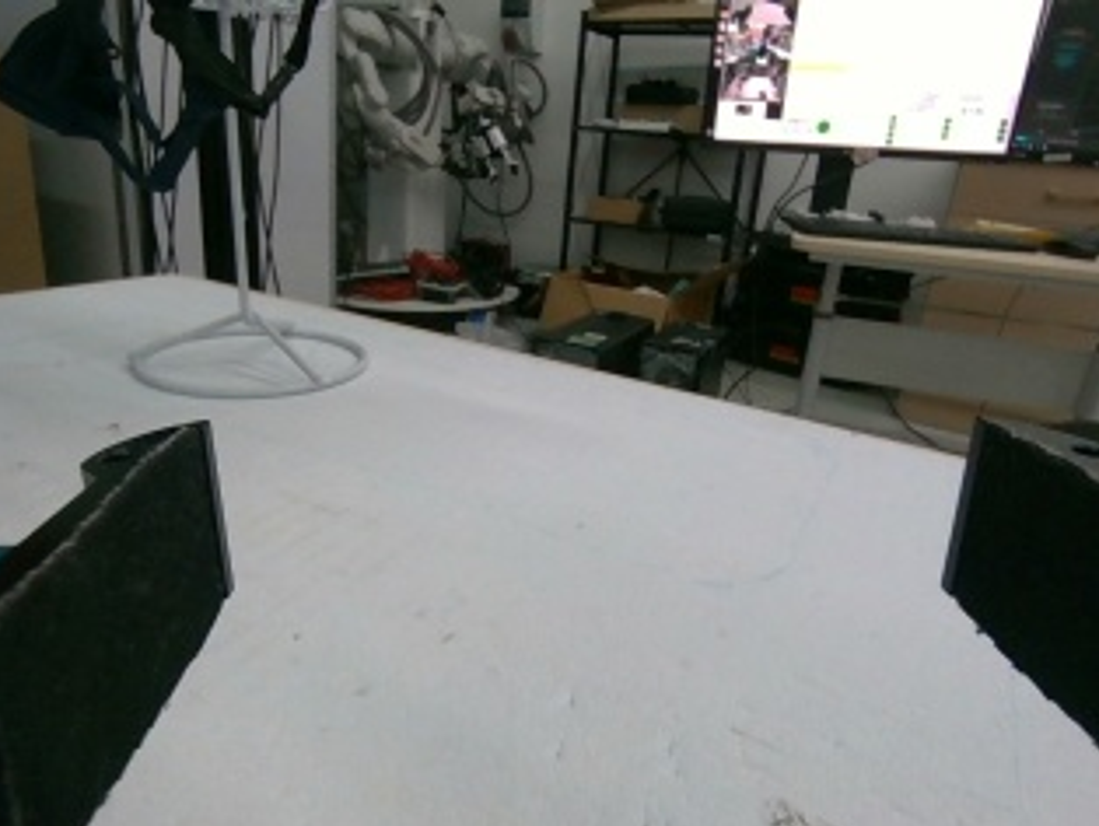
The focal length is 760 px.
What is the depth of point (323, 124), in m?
2.367
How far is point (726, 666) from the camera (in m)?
0.223
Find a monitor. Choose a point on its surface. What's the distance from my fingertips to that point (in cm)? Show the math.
Where the fingertips would meet: pixel (564, 463), depth ≈ 11.2 cm
Monitor: pixel (887, 78), depth ≈ 152.1 cm
Ahead = object depth − fingertip depth = 152.1 − 11.2 = 140.9 cm
Right of the fingertips ≈ 76.2 cm
Down from the fingertips ≈ -69.1 cm
Distance = √(ahead² + right² + down²) = √(140.9² + 76.2² + (-69.1)²) = 174.5 cm
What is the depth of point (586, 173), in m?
3.390
